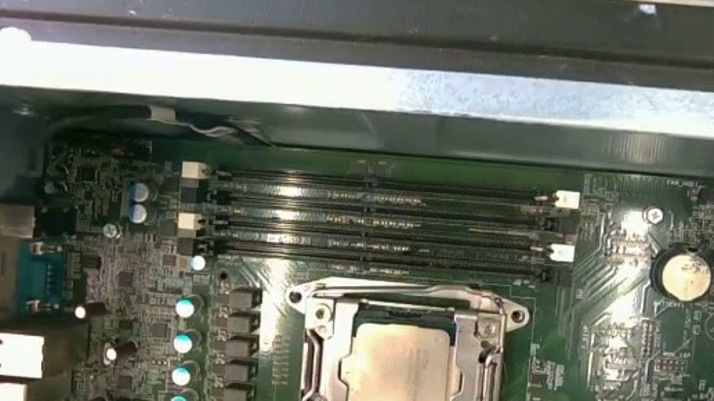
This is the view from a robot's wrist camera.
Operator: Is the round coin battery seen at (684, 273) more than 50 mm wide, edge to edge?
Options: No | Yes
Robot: No
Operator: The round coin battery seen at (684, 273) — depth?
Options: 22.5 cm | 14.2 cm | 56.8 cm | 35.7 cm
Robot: 22.5 cm
